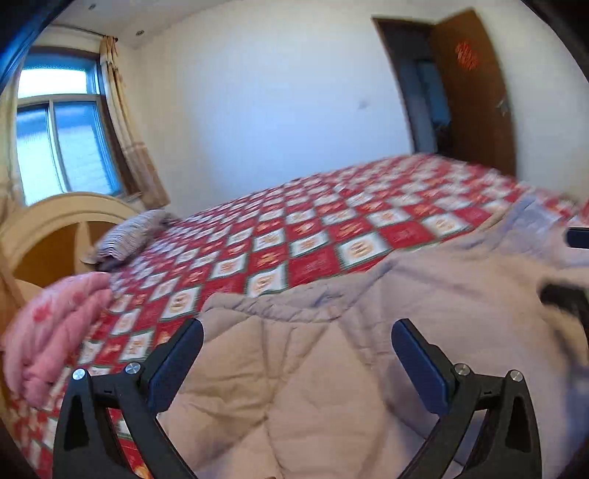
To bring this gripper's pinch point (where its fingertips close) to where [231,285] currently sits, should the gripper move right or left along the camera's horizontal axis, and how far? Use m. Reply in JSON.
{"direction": "left", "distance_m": 0.135}

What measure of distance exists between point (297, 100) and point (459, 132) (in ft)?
6.402

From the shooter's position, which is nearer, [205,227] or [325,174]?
[205,227]

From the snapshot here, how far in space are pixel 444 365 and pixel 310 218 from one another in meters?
0.604

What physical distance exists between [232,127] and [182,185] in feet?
2.289

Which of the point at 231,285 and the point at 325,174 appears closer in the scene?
the point at 231,285

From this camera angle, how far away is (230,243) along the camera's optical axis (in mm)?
673

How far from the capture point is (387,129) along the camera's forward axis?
1819 millimetres

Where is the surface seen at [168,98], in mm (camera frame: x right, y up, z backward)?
(-1185, 1423, -1476)

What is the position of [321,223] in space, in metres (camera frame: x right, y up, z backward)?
(0.066, 0.081, -0.595)

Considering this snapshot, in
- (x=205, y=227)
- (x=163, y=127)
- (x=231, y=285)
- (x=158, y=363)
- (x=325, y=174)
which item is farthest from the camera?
(x=163, y=127)

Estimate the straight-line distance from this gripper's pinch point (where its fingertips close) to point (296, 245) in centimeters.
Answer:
39.4

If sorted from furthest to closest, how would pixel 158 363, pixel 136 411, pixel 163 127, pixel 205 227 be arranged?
1. pixel 163 127
2. pixel 205 227
3. pixel 158 363
4. pixel 136 411

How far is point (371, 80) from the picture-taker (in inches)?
62.63

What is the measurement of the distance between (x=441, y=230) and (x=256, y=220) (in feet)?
1.916

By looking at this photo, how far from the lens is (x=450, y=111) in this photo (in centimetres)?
187.2

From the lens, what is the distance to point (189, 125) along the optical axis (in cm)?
163.0

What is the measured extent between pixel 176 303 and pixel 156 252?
1.897ft

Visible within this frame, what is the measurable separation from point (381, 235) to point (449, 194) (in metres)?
0.310

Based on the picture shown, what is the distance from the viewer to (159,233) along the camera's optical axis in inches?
47.82

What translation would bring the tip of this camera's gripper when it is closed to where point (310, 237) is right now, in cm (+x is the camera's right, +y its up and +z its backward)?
(3.4, 7.2, -40.8)

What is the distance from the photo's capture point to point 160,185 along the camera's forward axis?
165.9 centimetres

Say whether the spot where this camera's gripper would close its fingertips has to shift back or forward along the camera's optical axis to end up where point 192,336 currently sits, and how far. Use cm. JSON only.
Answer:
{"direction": "back", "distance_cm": 3.5}

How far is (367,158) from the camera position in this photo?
6.341 feet

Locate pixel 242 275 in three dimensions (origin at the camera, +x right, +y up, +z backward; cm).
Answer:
(-11.7, -4.7, -47.4)

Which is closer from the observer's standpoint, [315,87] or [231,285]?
[231,285]

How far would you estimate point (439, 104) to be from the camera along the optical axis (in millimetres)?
2582
